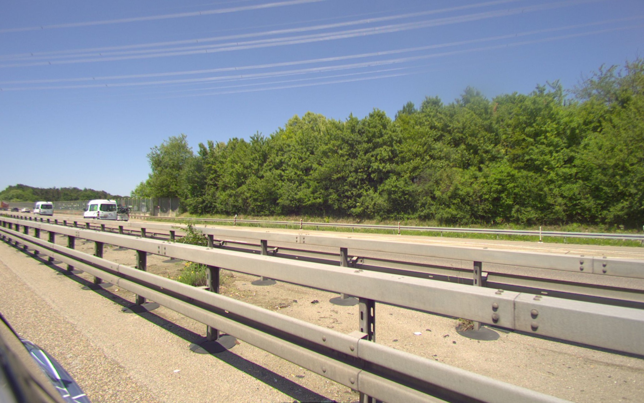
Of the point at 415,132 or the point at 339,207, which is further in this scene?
the point at 339,207

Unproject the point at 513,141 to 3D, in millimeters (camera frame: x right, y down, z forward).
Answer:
(18235, -5318, 31008)

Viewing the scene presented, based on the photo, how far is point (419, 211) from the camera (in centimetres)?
3240

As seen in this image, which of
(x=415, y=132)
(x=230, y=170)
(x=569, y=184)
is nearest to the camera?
(x=569, y=184)

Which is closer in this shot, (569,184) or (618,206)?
(618,206)

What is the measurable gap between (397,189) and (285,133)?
22.5 meters

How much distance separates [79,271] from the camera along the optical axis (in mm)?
7543

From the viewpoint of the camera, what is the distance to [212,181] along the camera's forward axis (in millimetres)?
49815

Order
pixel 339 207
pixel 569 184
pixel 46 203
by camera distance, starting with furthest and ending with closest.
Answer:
pixel 46 203 → pixel 339 207 → pixel 569 184

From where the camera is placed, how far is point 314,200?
3971cm

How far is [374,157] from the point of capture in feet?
117

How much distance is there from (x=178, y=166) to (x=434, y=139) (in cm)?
4236

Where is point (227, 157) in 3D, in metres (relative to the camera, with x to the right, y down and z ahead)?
(-14.28, -6.63, 53.45)

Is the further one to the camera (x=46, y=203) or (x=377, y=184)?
(x=46, y=203)

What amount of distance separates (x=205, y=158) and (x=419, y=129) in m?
32.2

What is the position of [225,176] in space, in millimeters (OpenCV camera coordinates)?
(-13340, -3353, 48675)

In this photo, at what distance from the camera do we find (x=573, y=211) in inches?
1028

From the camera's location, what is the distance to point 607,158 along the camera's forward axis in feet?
86.0

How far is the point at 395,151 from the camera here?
38.8m

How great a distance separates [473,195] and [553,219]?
20.0ft

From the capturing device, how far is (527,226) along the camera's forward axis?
27.5m

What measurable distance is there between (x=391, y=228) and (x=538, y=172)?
1303 cm

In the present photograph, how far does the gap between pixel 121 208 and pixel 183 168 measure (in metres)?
22.7
